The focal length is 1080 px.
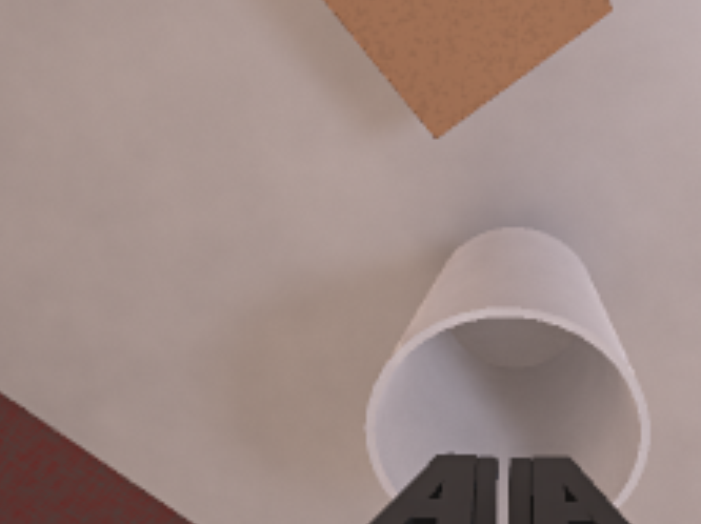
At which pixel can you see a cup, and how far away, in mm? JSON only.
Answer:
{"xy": [509, 374], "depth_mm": 435}

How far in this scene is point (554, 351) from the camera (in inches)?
17.06

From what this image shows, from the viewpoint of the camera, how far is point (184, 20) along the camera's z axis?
1.339 ft

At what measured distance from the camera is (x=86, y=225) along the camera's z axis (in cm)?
44.9

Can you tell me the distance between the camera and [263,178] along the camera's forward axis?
0.428 m

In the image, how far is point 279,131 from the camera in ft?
1.375
